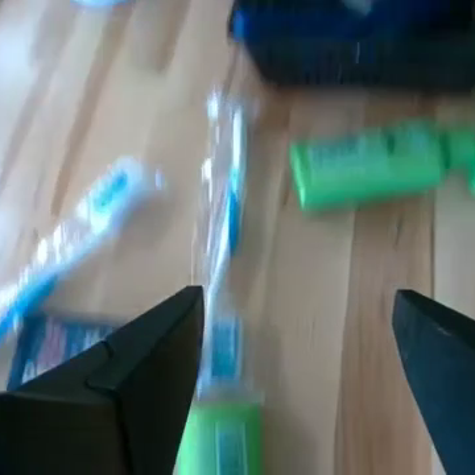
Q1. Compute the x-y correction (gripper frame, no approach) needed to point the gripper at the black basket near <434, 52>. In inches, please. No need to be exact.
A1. 3 inches right; 3 inches up

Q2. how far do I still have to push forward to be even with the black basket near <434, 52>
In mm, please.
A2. 143 millimeters

